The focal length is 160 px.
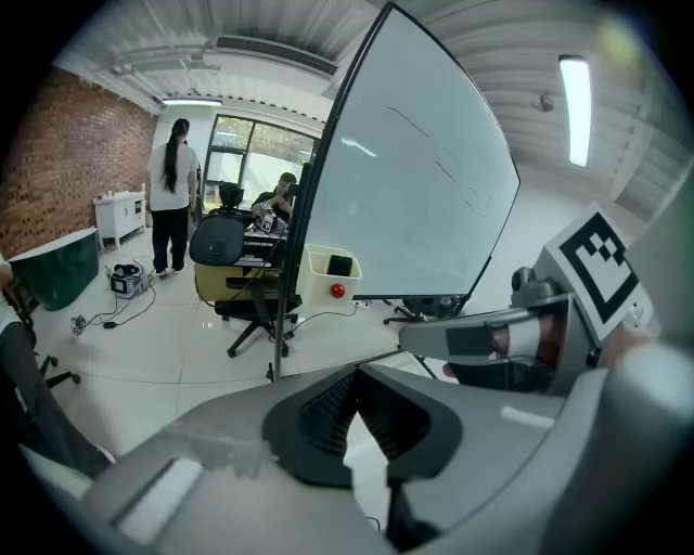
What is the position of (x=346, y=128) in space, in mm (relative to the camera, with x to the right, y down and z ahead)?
(-6, -309, 265)

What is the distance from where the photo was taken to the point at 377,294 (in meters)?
0.558

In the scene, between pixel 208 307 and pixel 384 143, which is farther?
pixel 208 307

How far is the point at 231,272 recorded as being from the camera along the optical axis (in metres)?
0.741

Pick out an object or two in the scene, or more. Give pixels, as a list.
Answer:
- box (332, 273)

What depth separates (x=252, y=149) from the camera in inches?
104.50

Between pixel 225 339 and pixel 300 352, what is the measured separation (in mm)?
589

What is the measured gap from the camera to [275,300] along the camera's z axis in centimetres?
96.2

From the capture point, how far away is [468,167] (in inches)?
17.66

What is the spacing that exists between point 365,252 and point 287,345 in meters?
1.094

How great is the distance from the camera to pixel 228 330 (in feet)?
3.581

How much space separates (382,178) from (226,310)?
964 mm

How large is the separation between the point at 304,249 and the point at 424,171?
0.396 m

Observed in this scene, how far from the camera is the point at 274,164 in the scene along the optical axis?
10.073 feet

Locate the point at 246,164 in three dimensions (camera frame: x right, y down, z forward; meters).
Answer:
(-2.209, -2.477, 2.761)

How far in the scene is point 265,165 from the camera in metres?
2.976

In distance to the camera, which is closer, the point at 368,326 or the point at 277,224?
the point at 277,224

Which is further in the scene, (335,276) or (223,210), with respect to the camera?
(223,210)
